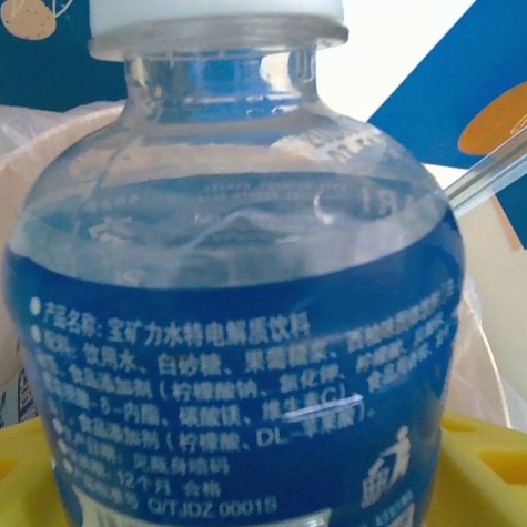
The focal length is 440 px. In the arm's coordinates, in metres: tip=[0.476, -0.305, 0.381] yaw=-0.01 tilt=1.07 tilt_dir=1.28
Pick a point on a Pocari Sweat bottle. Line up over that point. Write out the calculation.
Pocari Sweat bottle: pixel (235, 263)
Spot straight below the gripper: (251, 427)
Offset right in the image ≈ -0.025 m
Offset up in the image ≈ 0.009 m
Image right, in the arm's axes = (cos(yaw), sin(yaw)) = (cos(-0.01), sin(-0.01)) = (1.000, -0.010)
Image up, in the arm's axes = (-sin(yaw), cos(yaw)) = (0.010, 1.000)
Move = offset right × image right + offset up × image up = -0.025 × (1.000, -0.010) + 0.009 × (0.010, 1.000) = (-0.025, 0.009) m
New position = tip + move = (0.476, -0.305) + (-0.025, 0.009) = (0.451, -0.296) m
Distance to move = √((-0.025)² + 0.009²) = 0.027 m
Lined up already (within 0.02 m)? 0.027 ≥ 0.02, so no
